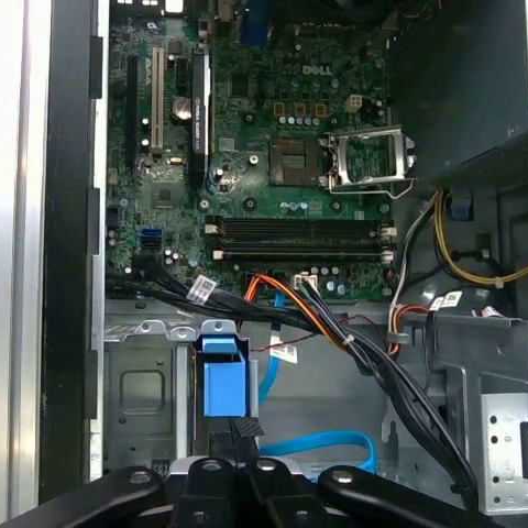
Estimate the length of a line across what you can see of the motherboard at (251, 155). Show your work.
Physical span ~ 21.2 cm
Opposite edges: (250, 276), (254, 24)
Span in pixels = sqrt((254 - 250)**2 + (276 - 24)**2) = 252 px
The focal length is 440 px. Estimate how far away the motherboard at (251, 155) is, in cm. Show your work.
Distance = focal length * physical span / span in pixels = 440 * 21.2 / 252 = 37.0 cm
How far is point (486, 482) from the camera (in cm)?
21.9
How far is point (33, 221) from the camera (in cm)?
37.2
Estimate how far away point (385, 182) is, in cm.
35.7
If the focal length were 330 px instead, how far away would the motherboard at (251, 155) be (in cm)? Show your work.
Distance = focal length * physical span / span in pixels = 330 * 21.2 / 252 = 27.8 cm
